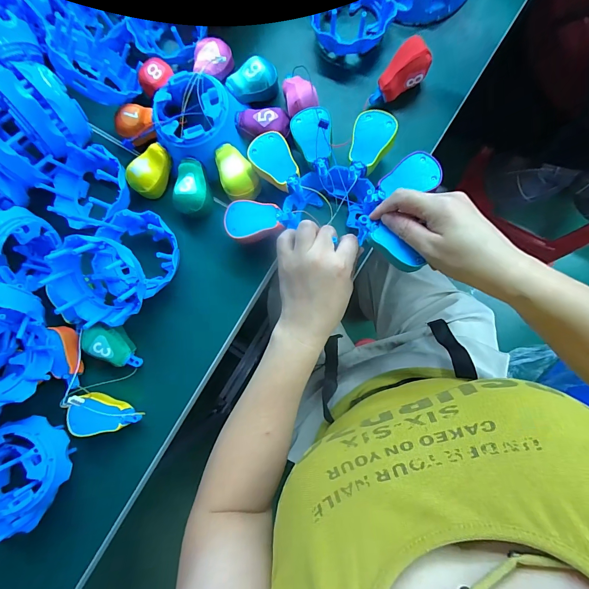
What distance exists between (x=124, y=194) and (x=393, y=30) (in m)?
0.415

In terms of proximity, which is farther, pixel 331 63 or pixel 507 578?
pixel 331 63

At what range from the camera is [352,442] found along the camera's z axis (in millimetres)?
254

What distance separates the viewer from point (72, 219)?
41.8cm

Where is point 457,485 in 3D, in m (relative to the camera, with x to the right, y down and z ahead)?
(0.101, 0.119, 0.199)

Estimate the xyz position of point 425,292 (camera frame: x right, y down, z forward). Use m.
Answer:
(0.228, -0.003, 0.558)

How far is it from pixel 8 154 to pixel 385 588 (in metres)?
0.547

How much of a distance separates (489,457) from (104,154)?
513 mm

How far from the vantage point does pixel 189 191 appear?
397 mm

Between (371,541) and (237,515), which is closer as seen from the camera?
(371,541)

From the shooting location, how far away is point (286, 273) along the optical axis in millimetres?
342

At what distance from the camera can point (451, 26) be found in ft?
1.386

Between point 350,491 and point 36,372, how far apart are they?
39.8 cm

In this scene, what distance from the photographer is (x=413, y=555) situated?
180 mm

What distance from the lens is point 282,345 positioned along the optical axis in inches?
13.13

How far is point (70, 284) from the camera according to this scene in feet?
1.256

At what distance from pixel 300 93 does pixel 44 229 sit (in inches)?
14.30

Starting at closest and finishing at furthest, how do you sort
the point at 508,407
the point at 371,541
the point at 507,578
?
1. the point at 507,578
2. the point at 371,541
3. the point at 508,407

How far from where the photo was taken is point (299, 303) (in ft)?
1.103

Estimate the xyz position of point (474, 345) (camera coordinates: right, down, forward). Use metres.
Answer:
(0.256, 0.073, 0.455)

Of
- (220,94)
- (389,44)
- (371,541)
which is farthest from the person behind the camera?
(389,44)

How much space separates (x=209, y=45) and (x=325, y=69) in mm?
157

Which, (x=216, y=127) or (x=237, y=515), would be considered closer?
(x=237, y=515)
